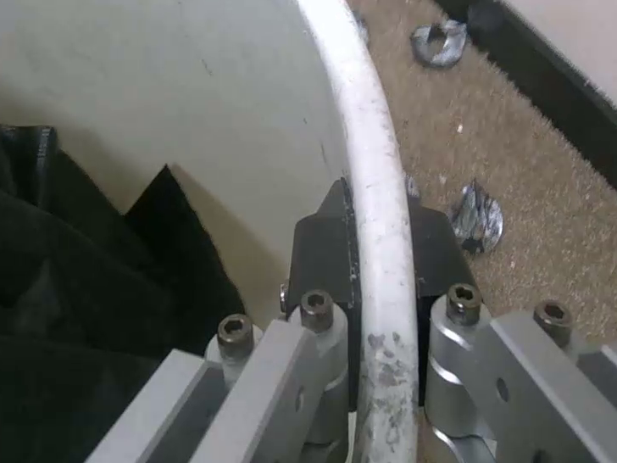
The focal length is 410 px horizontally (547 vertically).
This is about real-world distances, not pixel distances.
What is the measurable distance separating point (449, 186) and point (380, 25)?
0.187 metres

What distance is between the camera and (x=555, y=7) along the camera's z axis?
34.2 centimetres

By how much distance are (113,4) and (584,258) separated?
37.7cm

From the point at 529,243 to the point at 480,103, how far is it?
126 millimetres

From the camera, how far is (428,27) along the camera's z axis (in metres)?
0.463

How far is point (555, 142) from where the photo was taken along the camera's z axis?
1.265 ft

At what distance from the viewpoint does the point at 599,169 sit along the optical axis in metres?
0.362

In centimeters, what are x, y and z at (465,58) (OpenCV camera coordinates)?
(17.6, -14.6, 44.2)

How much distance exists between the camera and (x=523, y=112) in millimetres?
404

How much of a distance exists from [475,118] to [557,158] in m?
0.083

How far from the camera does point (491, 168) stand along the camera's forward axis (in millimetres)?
392

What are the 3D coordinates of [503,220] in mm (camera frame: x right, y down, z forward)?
(182, -7, 371)

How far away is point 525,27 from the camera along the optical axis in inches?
14.97

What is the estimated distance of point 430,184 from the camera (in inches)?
15.71

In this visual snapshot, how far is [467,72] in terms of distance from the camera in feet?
1.430

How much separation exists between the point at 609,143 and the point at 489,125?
106mm

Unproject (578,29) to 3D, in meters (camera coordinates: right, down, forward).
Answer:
(0.232, -0.130, 0.331)
